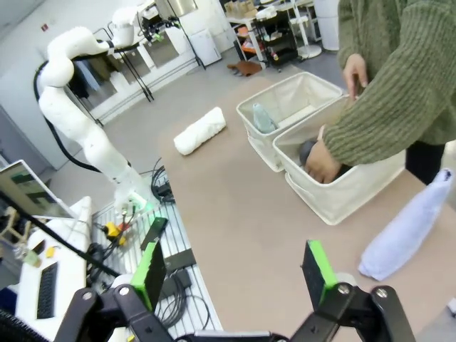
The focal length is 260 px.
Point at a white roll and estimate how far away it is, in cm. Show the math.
Pixel: (212, 122)
Endpoints: (176, 149), (222, 115)
Size in pixels = √((222 - 176)² + (149 - 115)²) = 57 px
True size ≈ 21.3 cm
Depth = focal length × true size / size in pixels = 260 × 21.3 / 57 = 97.2 cm
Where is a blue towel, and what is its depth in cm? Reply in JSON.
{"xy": [393, 247], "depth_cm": 40.3}
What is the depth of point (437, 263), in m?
0.394
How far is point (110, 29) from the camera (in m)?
3.387
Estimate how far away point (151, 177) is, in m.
1.214
